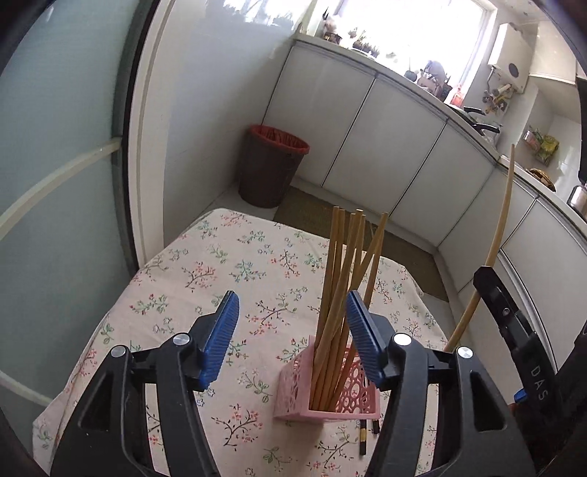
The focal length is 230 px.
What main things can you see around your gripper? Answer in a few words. Pink container, wooden sticks, floral cloth, dark red bin, pale cabinets
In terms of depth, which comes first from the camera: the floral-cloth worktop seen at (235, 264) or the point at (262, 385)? The point at (262, 385)
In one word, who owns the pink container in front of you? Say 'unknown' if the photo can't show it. Unknown
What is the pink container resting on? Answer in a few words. A floral-patterned cloth
